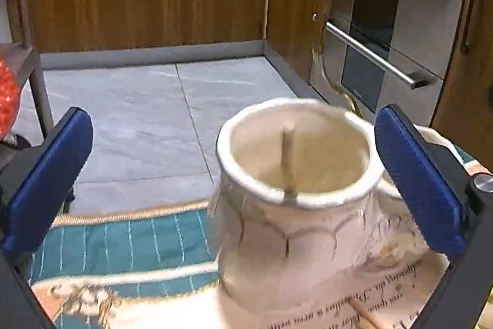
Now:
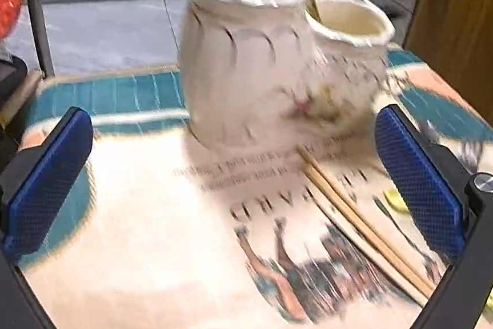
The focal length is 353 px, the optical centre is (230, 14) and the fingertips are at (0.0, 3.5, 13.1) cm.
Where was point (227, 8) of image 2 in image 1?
[279, 210]
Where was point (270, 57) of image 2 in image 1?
[331, 250]
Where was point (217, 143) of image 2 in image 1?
[259, 309]
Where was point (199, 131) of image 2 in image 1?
[237, 296]
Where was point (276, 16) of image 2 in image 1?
[341, 210]
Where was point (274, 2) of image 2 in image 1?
[339, 199]
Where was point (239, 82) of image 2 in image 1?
[290, 275]
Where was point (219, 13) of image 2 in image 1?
[268, 212]
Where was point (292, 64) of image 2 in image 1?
[354, 243]
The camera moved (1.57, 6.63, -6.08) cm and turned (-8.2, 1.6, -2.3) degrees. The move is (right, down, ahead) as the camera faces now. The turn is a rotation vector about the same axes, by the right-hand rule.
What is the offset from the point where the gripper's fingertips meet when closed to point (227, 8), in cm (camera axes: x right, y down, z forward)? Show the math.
Match in image 1: (279, 210)
Lens distortion: too large to triangulate
Depth by eye ≈ 20.2 cm
Right of the camera = (x − centre x) × depth / focal length = (227 − 230) × 20.2 / 353 = -0.2 cm
Down from the camera = (y − centre y) × depth / focal length = (8 − 14) × 20.2 / 353 = -0.3 cm
Offset = (right, down, depth) − fingertips = (-0.2, -0.3, 20.2) − (0.0, 3.5, 13.1) = (-0.2, -3.8, 7.1) cm
Between the fingers? no
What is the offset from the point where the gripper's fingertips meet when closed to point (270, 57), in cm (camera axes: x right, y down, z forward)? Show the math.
Match in image 1: (331, 250)
Lens distortion: too large to triangulate
Depth by eye ≈ 21.2 cm
Right of the camera = (x − centre x) × depth / focal length = (270 − 230) × 21.2 / 353 = 2.4 cm
Down from the camera = (y − centre y) × depth / focal length = (57 − 14) × 21.2 / 353 = 2.6 cm
Offset = (right, down, depth) − fingertips = (2.4, 2.6, 21.2) − (0.0, 3.5, 13.1) = (2.4, -0.9, 8.1) cm
Between the fingers? no
